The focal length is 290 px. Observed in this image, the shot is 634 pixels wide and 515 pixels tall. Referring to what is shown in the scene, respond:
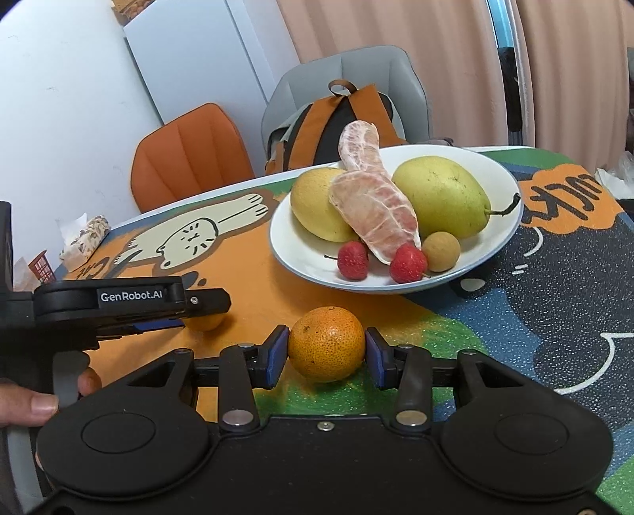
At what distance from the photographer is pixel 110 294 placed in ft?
0.380

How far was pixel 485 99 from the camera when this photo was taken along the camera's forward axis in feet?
3.647

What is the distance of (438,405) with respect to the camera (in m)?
0.122

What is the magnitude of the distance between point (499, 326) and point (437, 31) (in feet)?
4.579

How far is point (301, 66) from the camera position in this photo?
72.4 centimetres

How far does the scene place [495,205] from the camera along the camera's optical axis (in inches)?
7.54

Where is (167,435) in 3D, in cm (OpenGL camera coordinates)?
(-3.2, -3.5, -4.6)

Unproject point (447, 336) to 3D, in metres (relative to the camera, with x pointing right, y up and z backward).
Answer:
(0.074, -0.046, -0.164)

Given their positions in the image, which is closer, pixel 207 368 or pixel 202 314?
pixel 207 368

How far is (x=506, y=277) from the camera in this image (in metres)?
0.180

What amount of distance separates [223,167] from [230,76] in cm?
35.1

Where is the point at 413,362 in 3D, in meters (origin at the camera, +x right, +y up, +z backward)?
(0.028, -0.032, -0.086)

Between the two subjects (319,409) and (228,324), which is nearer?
(319,409)

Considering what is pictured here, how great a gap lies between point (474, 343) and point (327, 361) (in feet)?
0.305

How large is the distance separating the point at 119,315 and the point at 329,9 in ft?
4.858

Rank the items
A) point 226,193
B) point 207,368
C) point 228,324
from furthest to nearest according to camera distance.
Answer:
point 226,193 → point 228,324 → point 207,368

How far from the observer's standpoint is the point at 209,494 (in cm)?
3.5

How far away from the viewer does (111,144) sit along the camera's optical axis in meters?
0.827

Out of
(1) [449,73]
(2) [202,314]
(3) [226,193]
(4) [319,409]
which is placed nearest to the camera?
(4) [319,409]

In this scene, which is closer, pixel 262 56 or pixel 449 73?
pixel 262 56

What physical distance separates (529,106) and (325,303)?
1506mm

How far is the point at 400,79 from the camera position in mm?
580

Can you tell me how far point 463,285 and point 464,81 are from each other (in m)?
1.361
